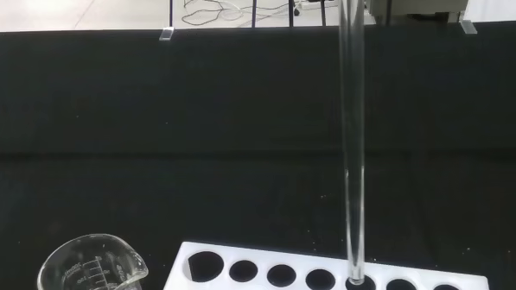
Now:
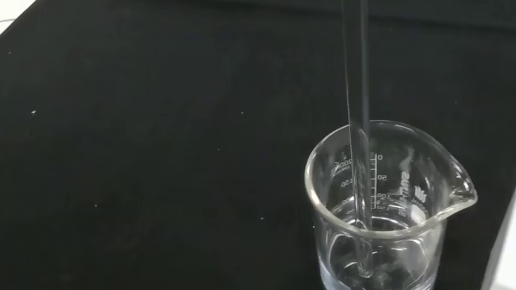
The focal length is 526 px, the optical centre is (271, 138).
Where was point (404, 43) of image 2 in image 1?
[146, 171]
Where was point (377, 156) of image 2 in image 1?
[97, 258]
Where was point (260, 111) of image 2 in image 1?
[34, 240]
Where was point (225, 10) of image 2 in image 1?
[6, 162]
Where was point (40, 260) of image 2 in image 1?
out of view
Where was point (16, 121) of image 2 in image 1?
out of view
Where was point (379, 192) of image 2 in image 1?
[108, 282]
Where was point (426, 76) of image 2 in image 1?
[161, 193]
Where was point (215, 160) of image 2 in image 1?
out of view
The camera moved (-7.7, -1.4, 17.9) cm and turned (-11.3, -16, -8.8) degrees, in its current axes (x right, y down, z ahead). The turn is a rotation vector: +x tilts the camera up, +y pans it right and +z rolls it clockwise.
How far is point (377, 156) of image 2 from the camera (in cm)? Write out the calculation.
Same point in image 1: (97, 258)
Lens distortion: small
Corrected for the turn = (97, 258) rotated by (11.3, 16, 8.8) degrees = (244, 134)
Shift in x = 244 - 377 = -133 px
Pixels from centre = 244 - 271 = -27 px
Depth = (focal length * move right - pixels from centre * move ahead) / shift = (526 * (-7.7) - (-27) * 17.9) / (-133) = (-4050.2 - (-483.3)) / (-133) = -3566.9 / (-133) = 26.8 cm
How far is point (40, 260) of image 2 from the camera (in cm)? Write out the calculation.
Same point in image 1: out of view, so can't triangulate
Depth by eye ≈ 34.8 cm
